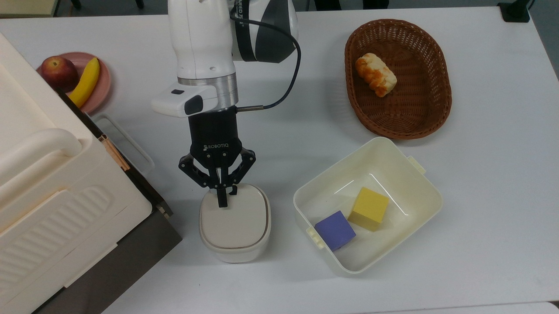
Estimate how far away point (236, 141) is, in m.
0.63
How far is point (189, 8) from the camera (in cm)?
51.7
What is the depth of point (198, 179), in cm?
64.3
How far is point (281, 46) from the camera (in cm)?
60.3
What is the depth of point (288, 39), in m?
0.60
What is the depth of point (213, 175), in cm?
63.8
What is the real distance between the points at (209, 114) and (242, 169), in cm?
11.1
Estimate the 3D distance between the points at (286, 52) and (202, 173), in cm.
24.4
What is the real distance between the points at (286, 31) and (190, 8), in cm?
15.1
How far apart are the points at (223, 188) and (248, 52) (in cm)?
22.8
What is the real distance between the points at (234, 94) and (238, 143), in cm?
8.4
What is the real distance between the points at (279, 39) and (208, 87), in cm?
13.6
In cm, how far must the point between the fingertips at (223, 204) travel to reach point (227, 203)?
1.2
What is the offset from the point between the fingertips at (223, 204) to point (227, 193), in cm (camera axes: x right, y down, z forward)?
1.0, -2.0, -1.4
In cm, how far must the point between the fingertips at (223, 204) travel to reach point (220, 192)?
3.0
